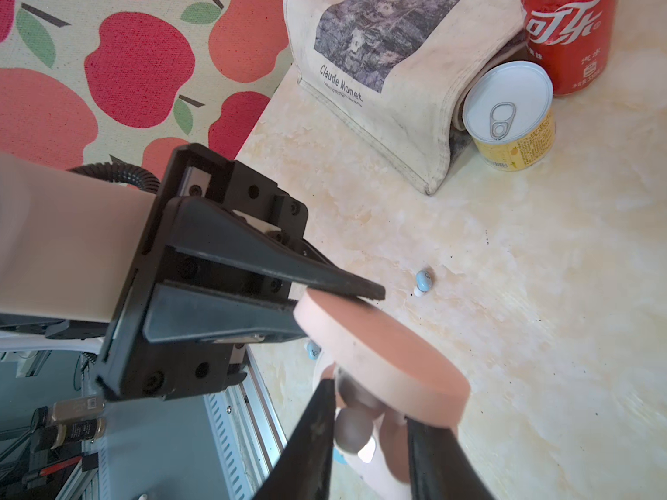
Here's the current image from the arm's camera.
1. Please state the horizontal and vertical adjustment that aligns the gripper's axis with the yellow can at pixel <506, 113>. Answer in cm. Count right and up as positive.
+12.2, +5.7
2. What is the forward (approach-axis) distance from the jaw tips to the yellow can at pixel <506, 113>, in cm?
21.6
